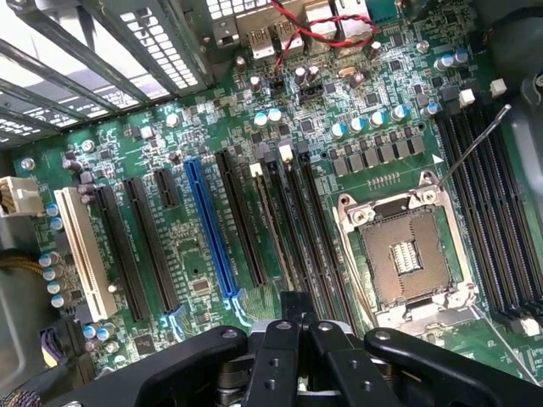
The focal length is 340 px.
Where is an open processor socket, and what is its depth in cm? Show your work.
Pixel: (407, 254)
Opposite edges: (389, 196), (426, 328)
Apparent size = √((426 − 389)² + (328 − 196)²) = 137 px
True size ≈ 8.7 cm
Depth = focal length × true size ÷ apparent size = 340 × 8.7 ÷ 137 = 21.6 cm
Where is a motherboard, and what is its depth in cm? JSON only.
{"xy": [211, 254], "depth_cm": 21.0}
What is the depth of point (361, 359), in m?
0.087
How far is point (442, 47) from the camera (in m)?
0.218
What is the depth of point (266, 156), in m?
0.200
